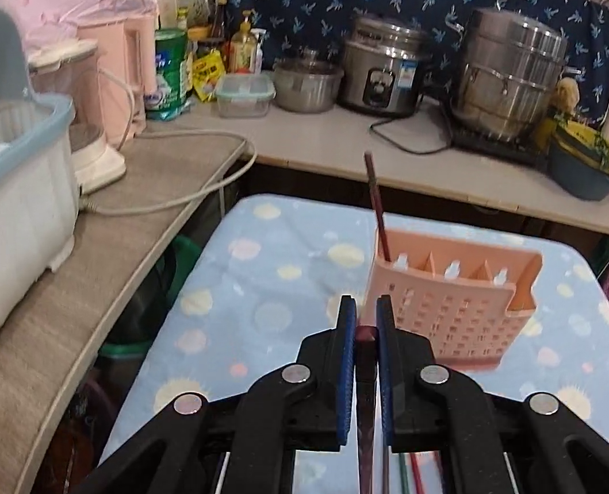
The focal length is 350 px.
1. Estimate depth: the rice cooker at x=382, y=70. Measure in centimeters. Roughly is fine.
79
2. How far away does the pink perforated utensil basket at x=457, y=306 sit from the point where this was shot (centimeters)? Roughly is fine.
31
3. Point x=464, y=273 or point x=443, y=190, farther from camera?
point x=443, y=190
4. What is the distance between the camera and point x=90, y=227 (centimeters)? Roughly is fine.
43
5. Which of point x=99, y=340 and point x=539, y=305 is at the front, depth-wise?
point x=99, y=340
6. Judging from the image, how far is the wooden counter at x=94, y=253 from the blue spotted table at x=261, y=300 (centimeters)? Roughly is fine.
23
